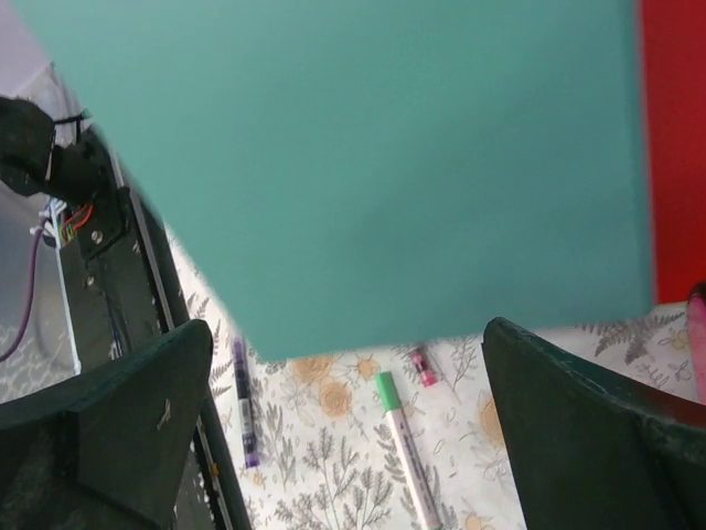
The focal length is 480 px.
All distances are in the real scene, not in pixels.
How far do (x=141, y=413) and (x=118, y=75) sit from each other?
17.9cm

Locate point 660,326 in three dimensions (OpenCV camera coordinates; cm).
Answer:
(20.5, 4.1, 31.7)

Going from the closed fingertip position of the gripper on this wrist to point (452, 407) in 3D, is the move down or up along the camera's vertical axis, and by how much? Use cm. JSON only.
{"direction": "down", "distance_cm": 8.7}

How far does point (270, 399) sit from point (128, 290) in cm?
23.1

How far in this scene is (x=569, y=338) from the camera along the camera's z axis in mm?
338

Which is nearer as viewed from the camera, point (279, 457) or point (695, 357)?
point (695, 357)

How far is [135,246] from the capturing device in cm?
55.1

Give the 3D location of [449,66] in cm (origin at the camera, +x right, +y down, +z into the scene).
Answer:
(3.7, -7.5, 18.1)

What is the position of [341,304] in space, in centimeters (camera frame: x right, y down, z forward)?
(-0.7, 2.3, 27.4)

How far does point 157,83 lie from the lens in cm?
21.6

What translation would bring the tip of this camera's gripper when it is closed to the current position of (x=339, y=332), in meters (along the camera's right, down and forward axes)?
(-0.007, 0.021, 0.139)

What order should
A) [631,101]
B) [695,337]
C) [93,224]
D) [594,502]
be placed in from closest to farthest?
[594,502] → [631,101] → [695,337] → [93,224]

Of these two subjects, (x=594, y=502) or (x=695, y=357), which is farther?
(x=695, y=357)

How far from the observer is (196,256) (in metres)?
0.276

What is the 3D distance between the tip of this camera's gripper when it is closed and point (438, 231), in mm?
97

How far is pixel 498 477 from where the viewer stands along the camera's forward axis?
1.085ft

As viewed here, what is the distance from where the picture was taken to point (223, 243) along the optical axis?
0.873 feet

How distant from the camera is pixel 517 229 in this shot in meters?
0.217

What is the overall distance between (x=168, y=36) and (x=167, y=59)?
0.39 inches

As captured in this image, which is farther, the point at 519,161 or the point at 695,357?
the point at 695,357

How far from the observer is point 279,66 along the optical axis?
0.658ft

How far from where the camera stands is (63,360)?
548 mm

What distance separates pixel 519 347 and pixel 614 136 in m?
0.113

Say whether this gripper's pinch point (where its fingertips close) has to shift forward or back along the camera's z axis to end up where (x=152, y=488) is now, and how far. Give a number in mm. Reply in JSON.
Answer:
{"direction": "back", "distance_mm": 45}

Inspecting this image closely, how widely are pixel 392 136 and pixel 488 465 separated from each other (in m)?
0.249

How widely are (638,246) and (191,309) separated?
410 millimetres

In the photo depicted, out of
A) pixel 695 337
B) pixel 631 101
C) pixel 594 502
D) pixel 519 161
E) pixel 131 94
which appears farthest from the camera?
pixel 695 337
